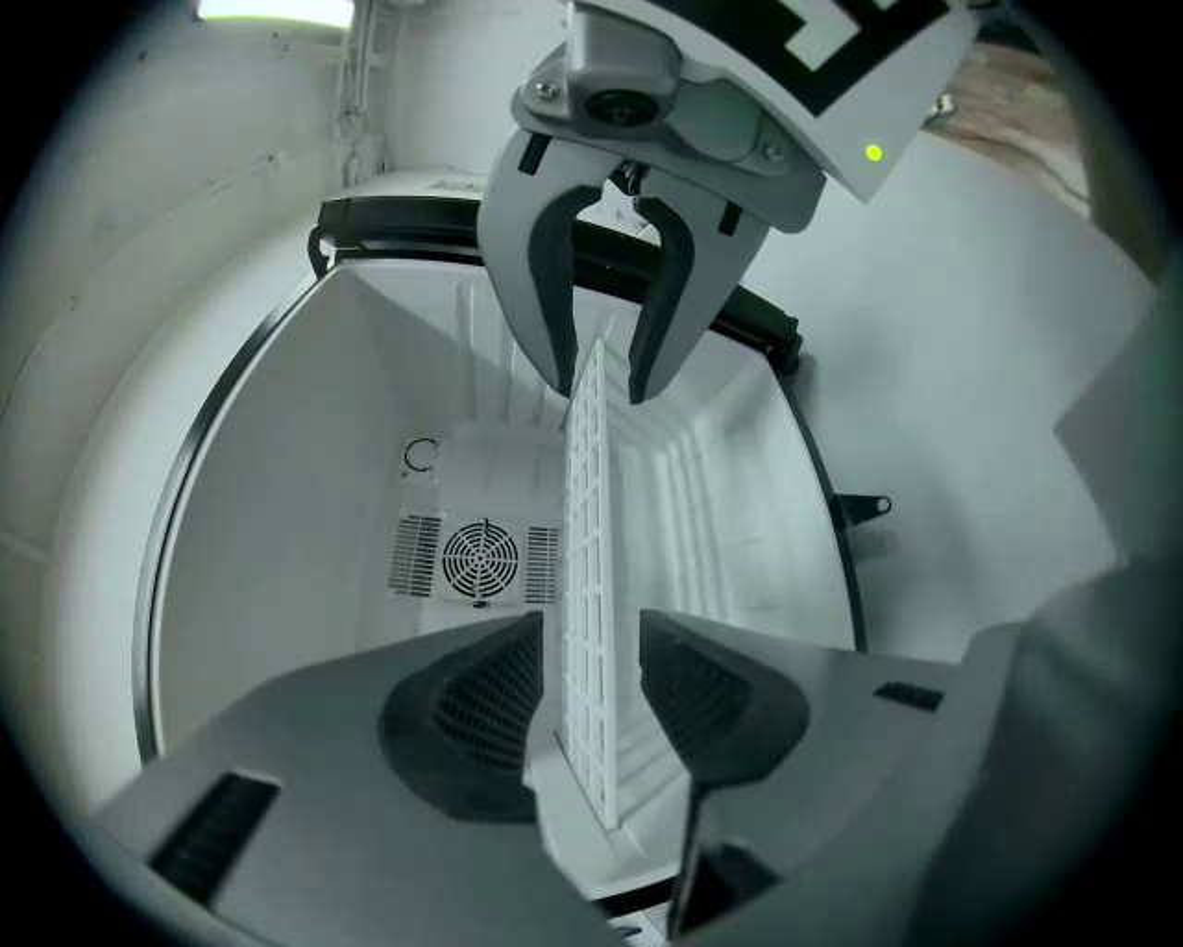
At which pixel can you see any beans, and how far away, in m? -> not visible
